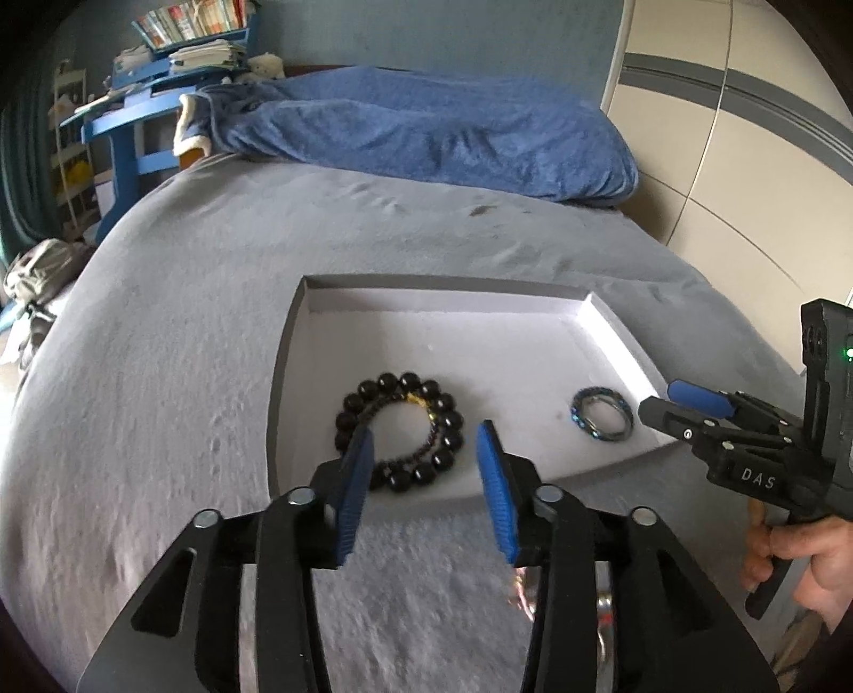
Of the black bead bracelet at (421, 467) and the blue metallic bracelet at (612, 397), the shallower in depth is the black bead bracelet.
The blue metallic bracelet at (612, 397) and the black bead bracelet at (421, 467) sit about 17.9 cm from each other.
